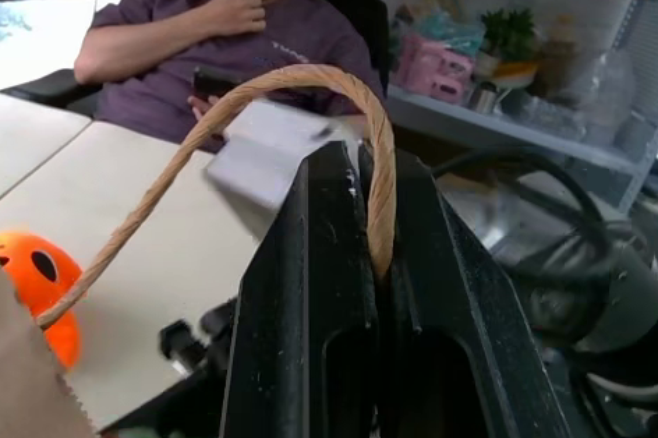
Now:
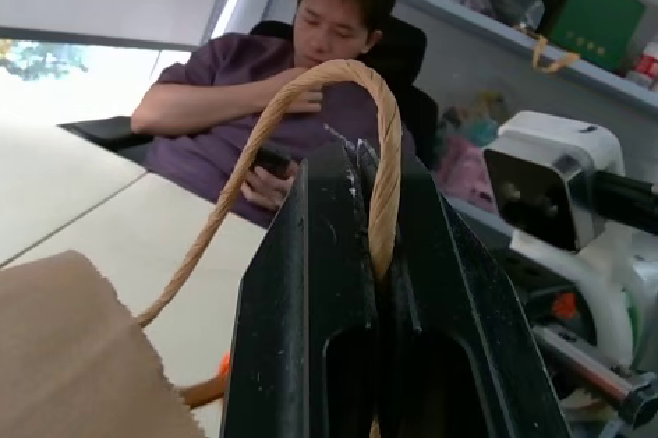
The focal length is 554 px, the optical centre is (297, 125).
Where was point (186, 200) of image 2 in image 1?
[138, 143]
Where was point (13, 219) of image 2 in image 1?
out of view
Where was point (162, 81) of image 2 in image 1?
[97, 25]
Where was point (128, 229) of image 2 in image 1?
[79, 182]
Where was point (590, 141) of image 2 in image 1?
moved
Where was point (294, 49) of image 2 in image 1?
out of view
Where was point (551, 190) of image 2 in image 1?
moved
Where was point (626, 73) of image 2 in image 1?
out of view
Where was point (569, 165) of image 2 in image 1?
moved
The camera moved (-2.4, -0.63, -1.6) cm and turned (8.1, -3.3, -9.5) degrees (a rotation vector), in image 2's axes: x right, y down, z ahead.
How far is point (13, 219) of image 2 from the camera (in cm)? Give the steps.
Match in image 1: out of view, so can't triangulate
Depth by eye ≈ 45.3 cm
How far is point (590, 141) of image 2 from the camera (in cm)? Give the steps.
Match in image 1: it moved, so can't triangulate
Depth by eye ≈ 20.0 cm
